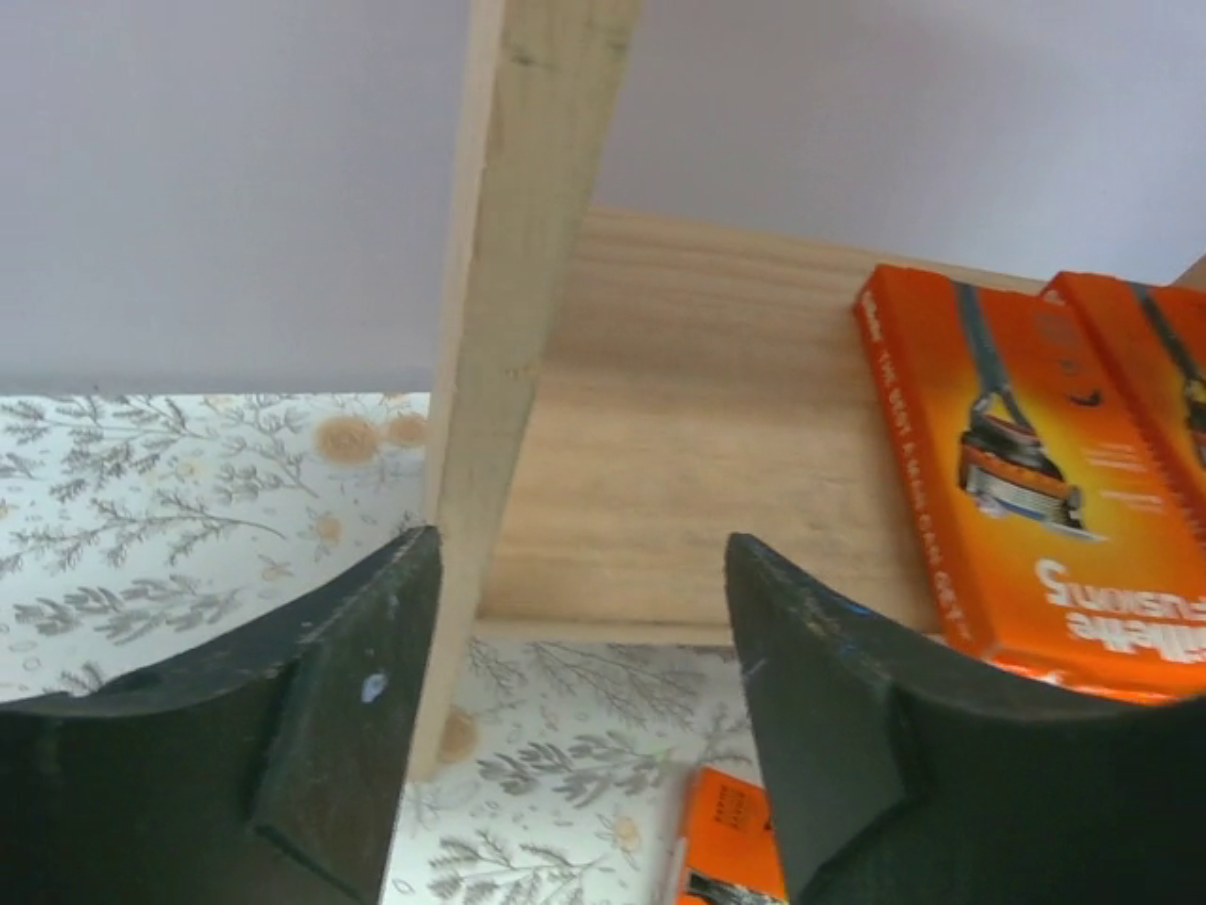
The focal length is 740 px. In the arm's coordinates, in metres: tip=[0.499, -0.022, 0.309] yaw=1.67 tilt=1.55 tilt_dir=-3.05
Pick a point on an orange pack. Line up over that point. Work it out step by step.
Orange pack: at (1061, 555)
Where the gripper would land: (452, 841)
Offset right in the image ≈ 0.174 m
Offset up in the image ≈ 0.048 m
Image right, in the arm's axes = (cos(yaw), sin(yaw)) = (cos(1.67), sin(1.67)) = (-0.099, 0.995)
Image up, in the arm's axes = (-sin(yaw), cos(yaw)) = (-0.995, -0.099)
Move = offset right × image right + offset up × image up = 0.174 × (-0.099, 0.995) + 0.048 × (-0.995, -0.099) = (-0.065, 0.168) m
New position = tip + move = (0.499, -0.022) + (-0.065, 0.168) = (0.434, 0.146) m
Distance to move = √((-0.065)² + 0.168²) = 0.180 m
Lined up before the move (within 0.02 m)? 0.180 ≥ 0.02, so no
